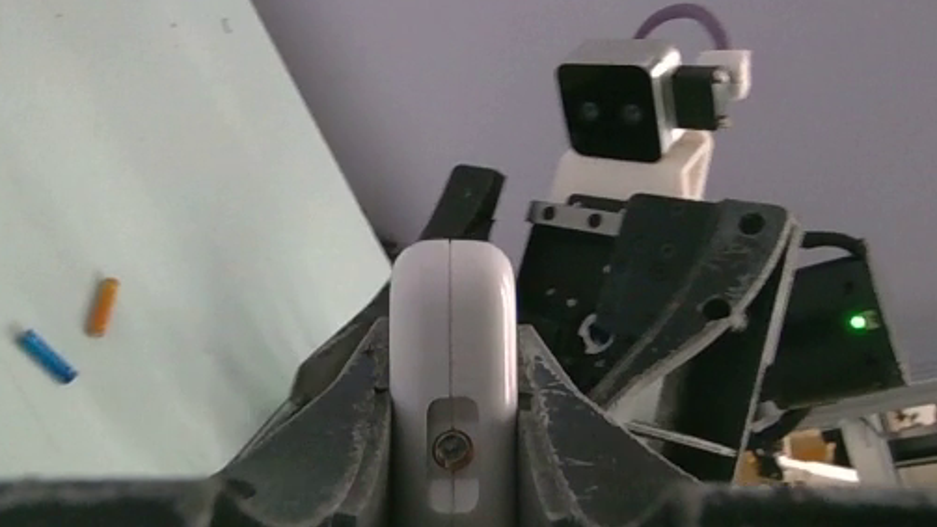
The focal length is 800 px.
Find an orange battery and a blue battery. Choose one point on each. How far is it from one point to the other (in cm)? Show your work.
Orange battery: pixel (99, 317), depth ≈ 55.9 cm
Blue battery: pixel (32, 345), depth ≈ 51.2 cm
Difference in the image plane ≈ 2.5 cm
Depth difference = 55.9 - 51.2 = 4.7 cm
Total distance = √(difference in the image plane² + depth difference²) = √(2.5² + 4.7²) = 5.3 cm
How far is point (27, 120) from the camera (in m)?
0.562
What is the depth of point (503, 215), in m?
0.899
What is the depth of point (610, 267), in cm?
28.2
